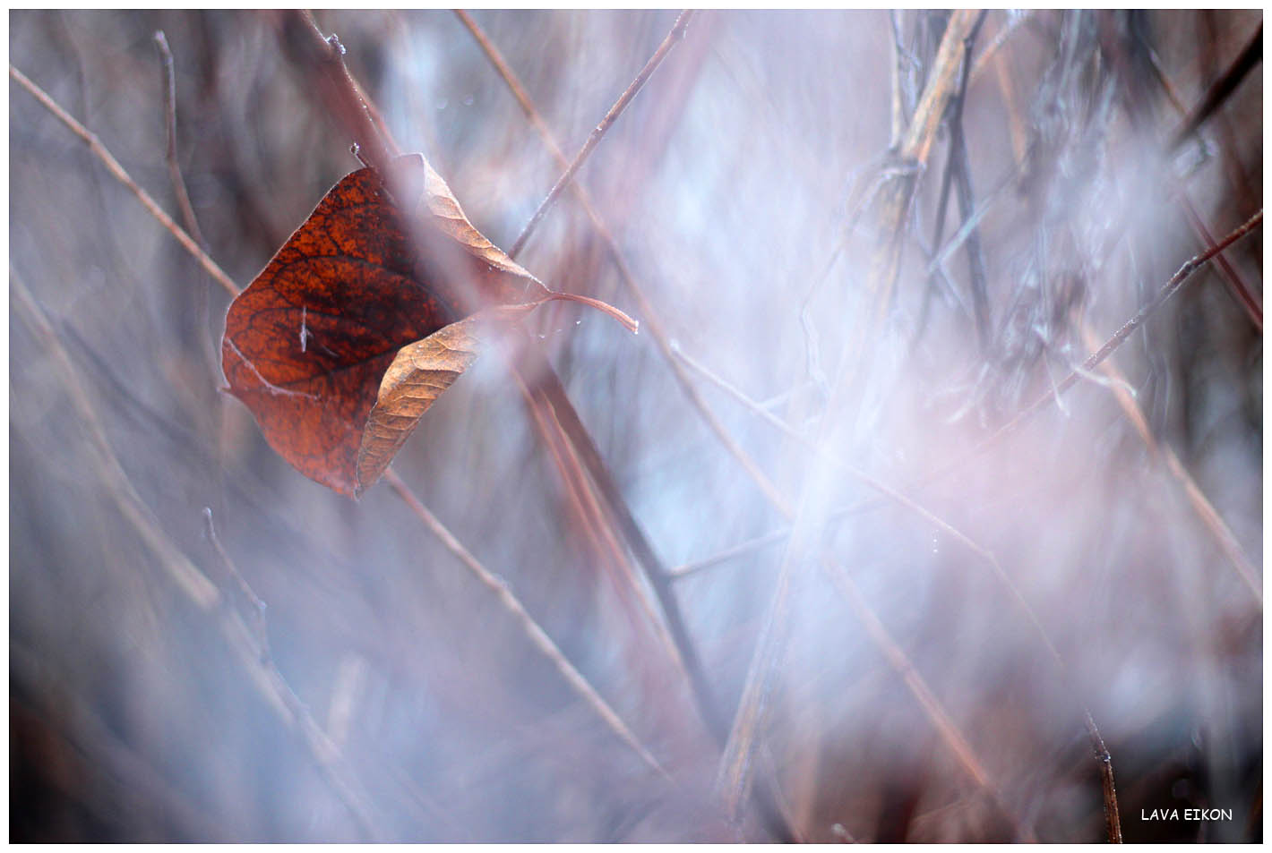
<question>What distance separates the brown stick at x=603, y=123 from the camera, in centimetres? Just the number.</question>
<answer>11.0</answer>
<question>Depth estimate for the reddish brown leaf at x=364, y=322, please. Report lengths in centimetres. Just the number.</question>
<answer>12.0</answer>
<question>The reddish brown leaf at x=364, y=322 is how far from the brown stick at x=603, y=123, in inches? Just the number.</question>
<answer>1.8</answer>
